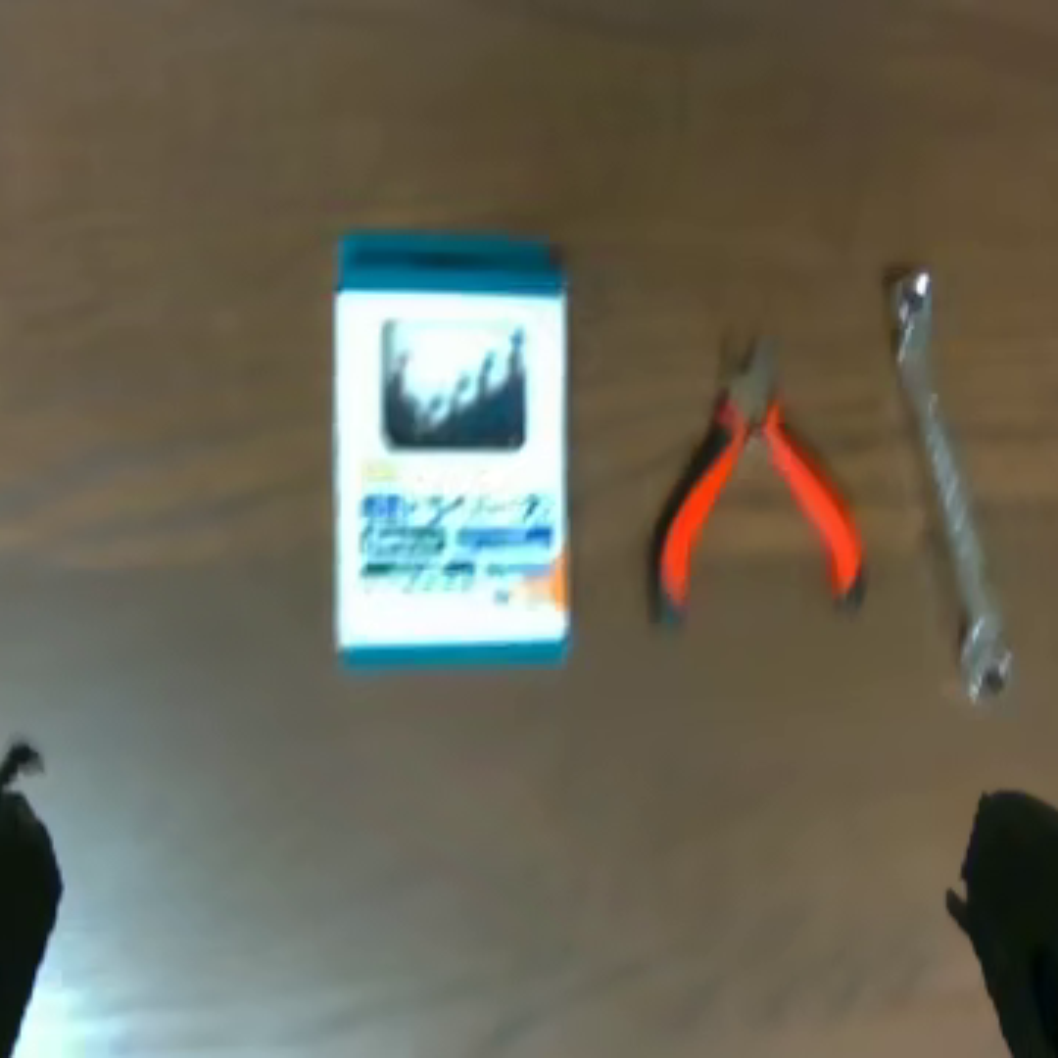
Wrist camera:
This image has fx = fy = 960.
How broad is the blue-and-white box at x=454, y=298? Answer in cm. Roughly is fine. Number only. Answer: 8
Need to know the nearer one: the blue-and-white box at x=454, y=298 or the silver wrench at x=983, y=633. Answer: blue-and-white box
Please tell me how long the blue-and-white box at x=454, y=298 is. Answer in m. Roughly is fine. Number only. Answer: 0.15
